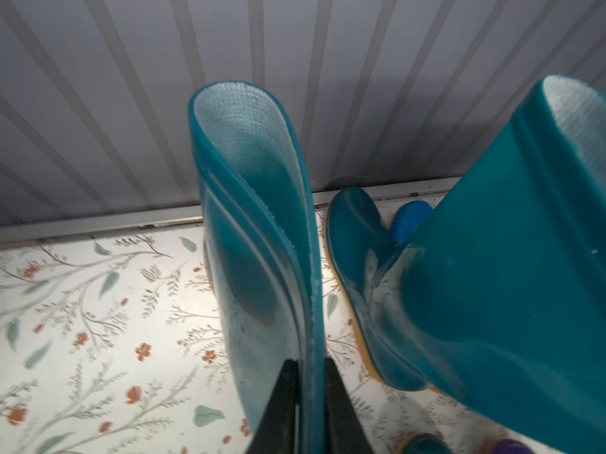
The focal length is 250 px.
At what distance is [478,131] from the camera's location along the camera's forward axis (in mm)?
383

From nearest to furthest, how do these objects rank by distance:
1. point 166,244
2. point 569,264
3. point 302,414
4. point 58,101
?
point 302,414 → point 569,264 → point 58,101 → point 166,244

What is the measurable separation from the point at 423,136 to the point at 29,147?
0.474 m

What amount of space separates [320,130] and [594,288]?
280 mm

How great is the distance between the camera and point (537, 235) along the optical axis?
117 millimetres

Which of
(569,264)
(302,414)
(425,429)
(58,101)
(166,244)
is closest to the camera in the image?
(302,414)

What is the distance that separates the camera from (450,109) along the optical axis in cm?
33.4

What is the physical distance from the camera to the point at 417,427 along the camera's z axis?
288mm

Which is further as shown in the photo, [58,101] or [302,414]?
[58,101]

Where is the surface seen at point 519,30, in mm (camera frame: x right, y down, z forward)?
(222, -189, 256)

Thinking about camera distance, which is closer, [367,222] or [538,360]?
[538,360]

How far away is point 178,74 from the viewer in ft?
0.764

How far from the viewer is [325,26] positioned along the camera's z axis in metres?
0.221

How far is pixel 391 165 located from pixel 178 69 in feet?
1.052

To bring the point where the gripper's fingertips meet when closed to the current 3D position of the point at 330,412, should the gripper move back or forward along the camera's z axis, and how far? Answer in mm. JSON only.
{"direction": "back", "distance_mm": 29}

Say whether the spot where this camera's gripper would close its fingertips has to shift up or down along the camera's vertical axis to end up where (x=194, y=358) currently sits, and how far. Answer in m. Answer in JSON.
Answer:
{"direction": "down", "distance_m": 0.090}

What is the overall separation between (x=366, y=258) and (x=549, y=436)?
7.69 inches

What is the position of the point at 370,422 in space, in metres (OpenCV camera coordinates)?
(0.076, 0.206, 0.286)

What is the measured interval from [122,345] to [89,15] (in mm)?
294

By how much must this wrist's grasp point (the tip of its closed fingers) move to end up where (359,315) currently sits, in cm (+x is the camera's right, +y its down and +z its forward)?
(6.5, 4.7, 20.2)

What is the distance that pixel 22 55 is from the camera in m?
0.200

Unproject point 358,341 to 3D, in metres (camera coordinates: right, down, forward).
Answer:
(0.070, 0.134, 0.318)

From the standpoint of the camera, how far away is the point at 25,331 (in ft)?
0.943

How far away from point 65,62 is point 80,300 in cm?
24.0

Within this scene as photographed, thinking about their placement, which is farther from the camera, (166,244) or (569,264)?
(166,244)

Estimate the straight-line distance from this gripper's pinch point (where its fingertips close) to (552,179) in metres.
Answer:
0.128

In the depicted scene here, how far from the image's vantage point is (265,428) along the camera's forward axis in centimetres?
6.4
